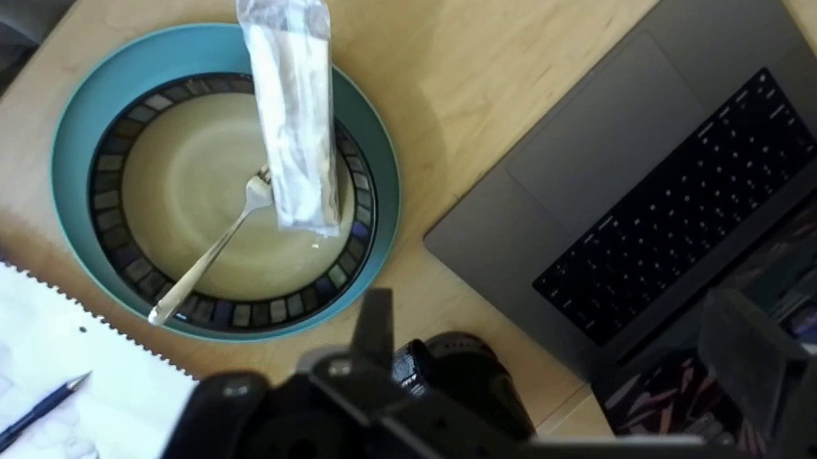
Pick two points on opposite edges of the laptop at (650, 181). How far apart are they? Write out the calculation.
Real size ~ 35.2 cm
Endpoints: (511, 319), (800, 33)
Apparent size = sqrt((800 - 511)**2 + (319 - 33)**2) = 407 px
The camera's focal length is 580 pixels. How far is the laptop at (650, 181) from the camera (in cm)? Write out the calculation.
Depth = focal length * real size / apparent size = 580 * 35.2 / 407 = 50.2 cm
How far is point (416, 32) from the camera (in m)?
0.45
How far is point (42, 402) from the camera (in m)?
0.49
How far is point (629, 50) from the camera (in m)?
0.47
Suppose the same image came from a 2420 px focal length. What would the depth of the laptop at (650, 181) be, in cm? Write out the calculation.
Depth = focal length * real size / apparent size = 2420 * 35.2 / 407 = 209.3 cm
